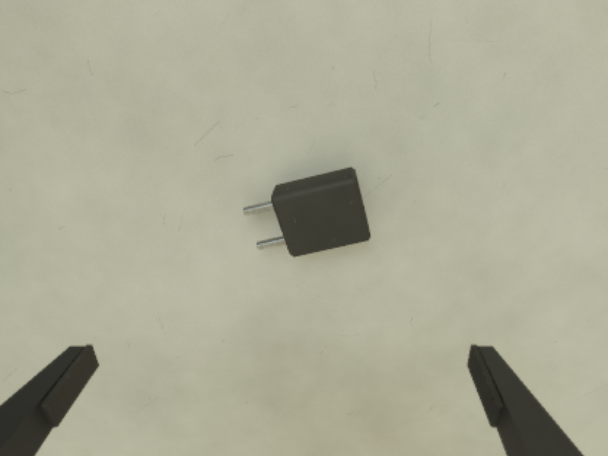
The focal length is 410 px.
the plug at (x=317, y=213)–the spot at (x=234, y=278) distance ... 6.7cm
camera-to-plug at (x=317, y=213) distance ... 18.0cm
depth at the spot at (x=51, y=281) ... 22.6cm
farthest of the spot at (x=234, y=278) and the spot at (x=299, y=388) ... the spot at (x=299, y=388)
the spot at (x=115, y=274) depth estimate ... 22.1cm
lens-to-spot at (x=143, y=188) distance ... 19.7cm
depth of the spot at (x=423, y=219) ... 19.7cm
